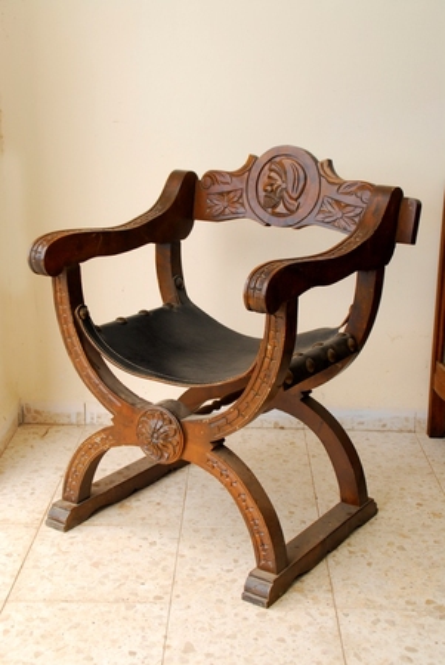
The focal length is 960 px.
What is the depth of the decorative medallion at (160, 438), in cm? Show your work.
Opposite edges: (160, 404), (160, 464)
True span ≈ 12.7 cm
Apparent span = 464 − 404 = 60 px
Distance from the camera = focal length × true span ÷ apparent span = 960 × 12.7 ÷ 60 = 203.2 cm
